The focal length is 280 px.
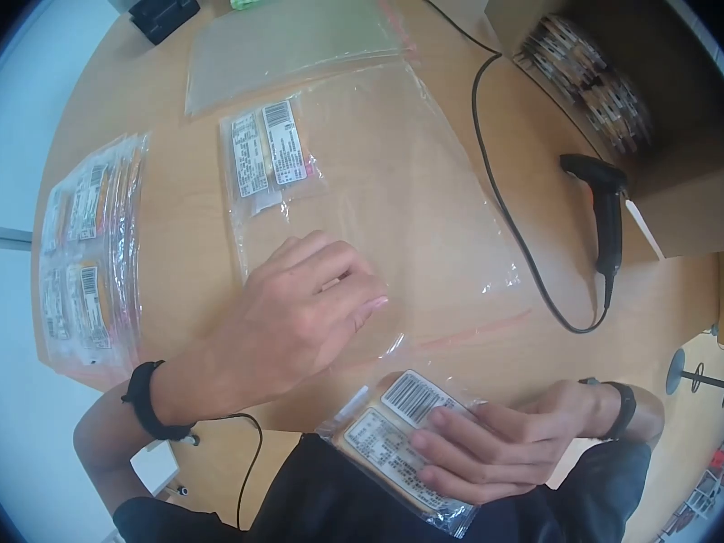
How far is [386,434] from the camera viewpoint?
0.575 feet

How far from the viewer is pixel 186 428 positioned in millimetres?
163

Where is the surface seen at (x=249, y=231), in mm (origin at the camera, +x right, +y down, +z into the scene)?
(-118, -43, 274)

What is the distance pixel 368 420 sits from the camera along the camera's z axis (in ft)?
0.59

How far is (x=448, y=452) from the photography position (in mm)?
144

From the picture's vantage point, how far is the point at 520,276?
0.908ft

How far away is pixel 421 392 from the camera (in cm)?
18.1

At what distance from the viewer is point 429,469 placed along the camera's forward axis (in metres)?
0.14

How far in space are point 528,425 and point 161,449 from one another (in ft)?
5.01

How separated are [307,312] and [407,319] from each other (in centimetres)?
15.3

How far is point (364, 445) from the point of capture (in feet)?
0.57

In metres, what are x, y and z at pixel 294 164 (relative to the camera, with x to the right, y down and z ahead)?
(-0.071, -0.112, 0.272)

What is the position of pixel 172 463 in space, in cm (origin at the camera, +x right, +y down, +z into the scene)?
(-95.3, 94.8, 88.8)

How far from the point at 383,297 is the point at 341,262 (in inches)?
1.87

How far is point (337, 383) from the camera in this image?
278 mm
